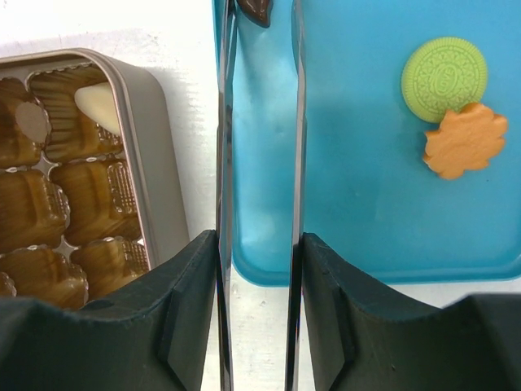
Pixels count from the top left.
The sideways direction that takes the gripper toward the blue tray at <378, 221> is right.
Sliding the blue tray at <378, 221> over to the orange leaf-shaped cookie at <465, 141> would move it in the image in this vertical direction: up.
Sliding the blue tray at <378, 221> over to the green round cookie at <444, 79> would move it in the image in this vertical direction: up.
